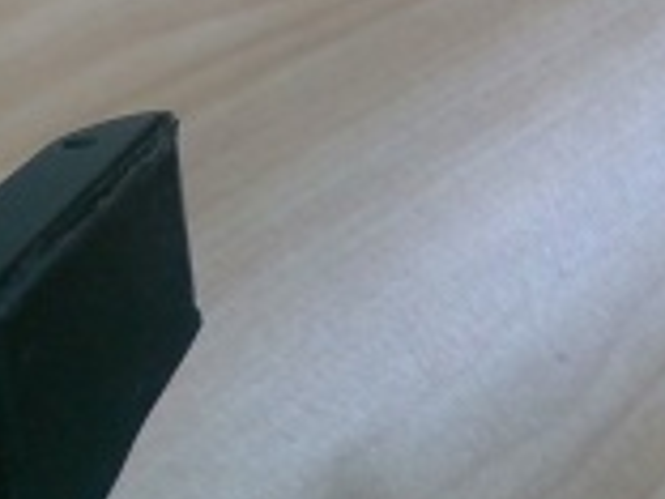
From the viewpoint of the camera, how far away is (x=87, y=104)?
0.647 ft

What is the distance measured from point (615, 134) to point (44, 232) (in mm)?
127

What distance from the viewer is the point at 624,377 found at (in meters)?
0.161

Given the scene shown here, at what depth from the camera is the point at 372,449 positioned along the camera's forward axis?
16.3cm

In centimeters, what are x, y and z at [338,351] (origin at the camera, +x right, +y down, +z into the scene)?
(0.2, 1.8, 17.0)

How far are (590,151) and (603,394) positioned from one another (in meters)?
0.049

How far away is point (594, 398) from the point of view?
0.526 ft

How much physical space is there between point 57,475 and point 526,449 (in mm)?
95

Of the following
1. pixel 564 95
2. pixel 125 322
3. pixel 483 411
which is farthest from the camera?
pixel 564 95

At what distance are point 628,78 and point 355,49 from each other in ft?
0.189

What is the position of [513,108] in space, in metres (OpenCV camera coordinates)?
(0.037, -0.029, 0.184)

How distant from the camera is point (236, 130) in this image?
190 mm

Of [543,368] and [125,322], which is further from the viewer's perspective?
[543,368]

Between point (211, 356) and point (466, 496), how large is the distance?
52 mm

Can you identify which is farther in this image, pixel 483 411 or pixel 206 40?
pixel 206 40

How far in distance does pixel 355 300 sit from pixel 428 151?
0.110 ft

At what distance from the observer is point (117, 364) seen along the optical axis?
0.305 ft

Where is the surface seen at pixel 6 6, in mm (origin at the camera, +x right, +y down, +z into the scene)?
(-69, -53, 209)

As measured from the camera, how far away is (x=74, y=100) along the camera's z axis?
19.8 centimetres

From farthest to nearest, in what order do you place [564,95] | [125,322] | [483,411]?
[564,95]
[483,411]
[125,322]

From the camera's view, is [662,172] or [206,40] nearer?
[662,172]

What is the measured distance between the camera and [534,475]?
15.7cm

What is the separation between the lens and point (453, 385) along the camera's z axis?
0.541 ft
